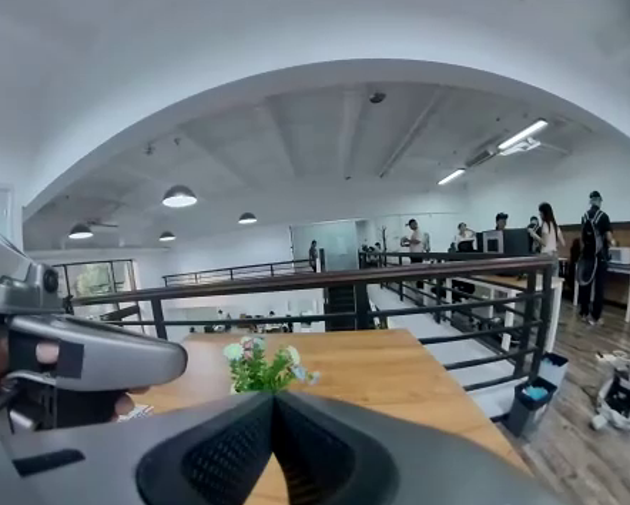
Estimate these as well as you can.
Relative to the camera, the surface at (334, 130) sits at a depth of 4.183 m.
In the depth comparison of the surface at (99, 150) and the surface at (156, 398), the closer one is the surface at (156, 398).
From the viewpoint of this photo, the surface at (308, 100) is 3.233 m away.
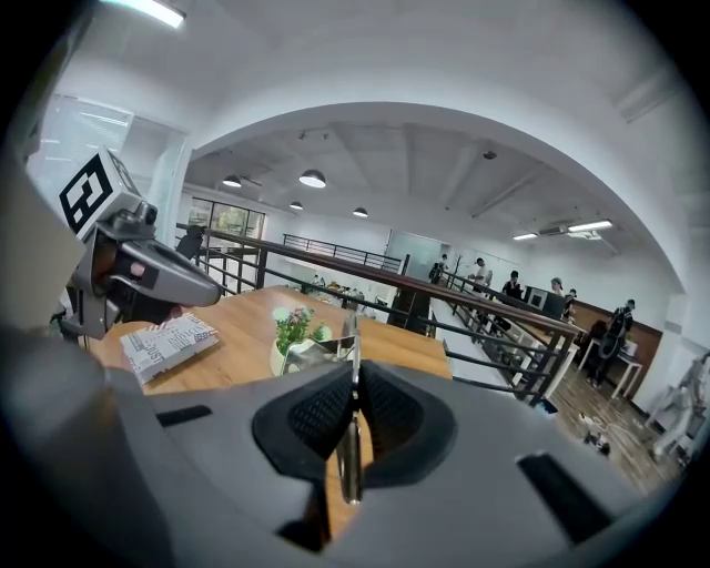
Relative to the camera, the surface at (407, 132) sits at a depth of 2.580 m.
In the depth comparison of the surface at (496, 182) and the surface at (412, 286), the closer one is the surface at (412, 286).
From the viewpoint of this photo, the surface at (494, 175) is 2.805 m away.
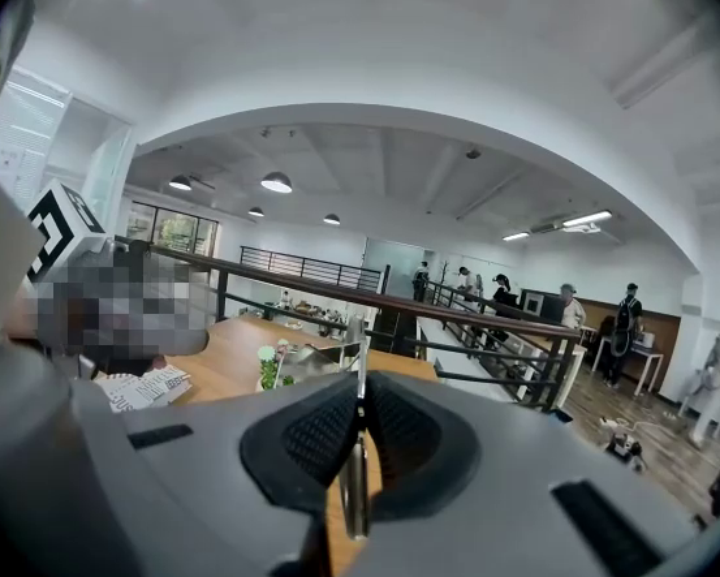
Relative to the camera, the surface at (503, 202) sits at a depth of 3.846 m.
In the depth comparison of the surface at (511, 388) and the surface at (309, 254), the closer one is the surface at (511, 388).
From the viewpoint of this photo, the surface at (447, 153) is 3.001 m away.
